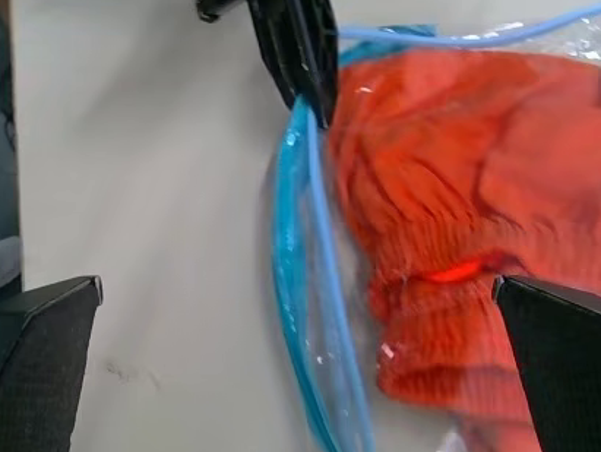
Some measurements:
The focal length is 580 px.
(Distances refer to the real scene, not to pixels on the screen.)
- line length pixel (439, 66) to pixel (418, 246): 10.4 cm.
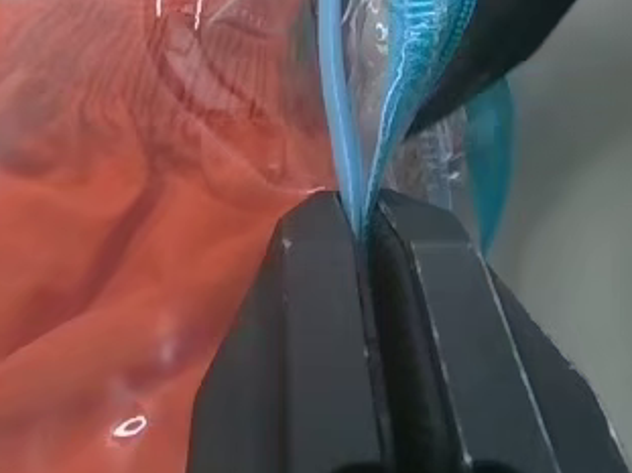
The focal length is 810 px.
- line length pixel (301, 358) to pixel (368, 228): 2.4 cm.
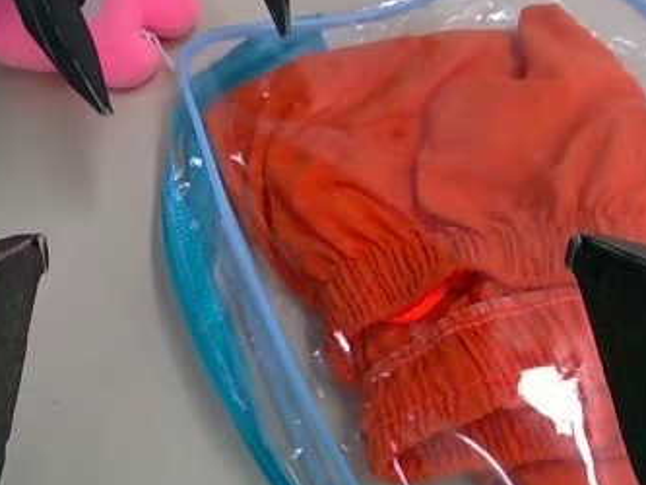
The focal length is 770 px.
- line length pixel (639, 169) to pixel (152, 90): 20.1 cm.
